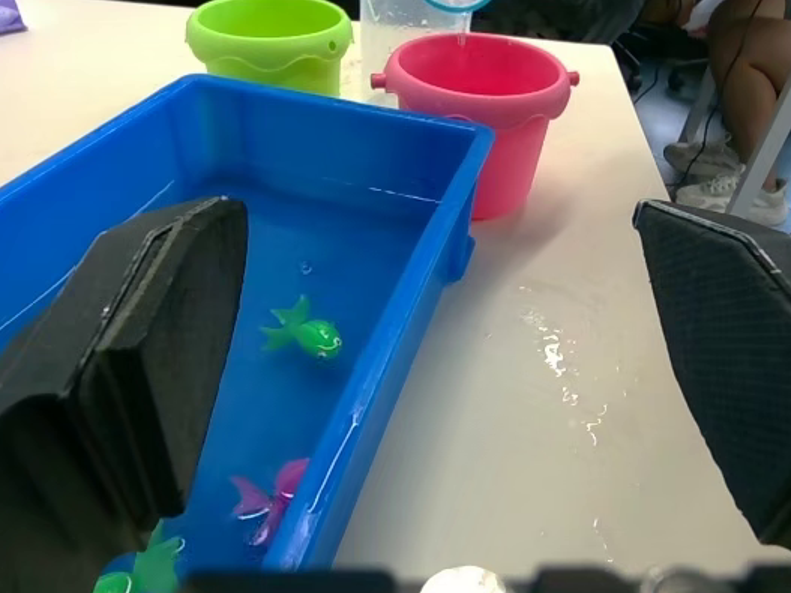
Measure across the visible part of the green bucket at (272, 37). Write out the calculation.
True span ≈ 10.7 cm
Edge pixels: (187, 22), (345, 51)
Span in pixels = √((345 - 187)² + (51 - 22)²) = 161 px
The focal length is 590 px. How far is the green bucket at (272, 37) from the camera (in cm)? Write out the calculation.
Depth = focal length · true span / span in pixels = 590 · 10.7 / 161 = 39.2 cm
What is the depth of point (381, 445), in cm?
23.8
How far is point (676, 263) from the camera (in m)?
0.09
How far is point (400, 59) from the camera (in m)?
0.36
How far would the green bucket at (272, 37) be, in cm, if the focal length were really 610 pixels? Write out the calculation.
Depth = focal length · true span / span in pixels = 610 · 10.7 / 161 = 40.5 cm
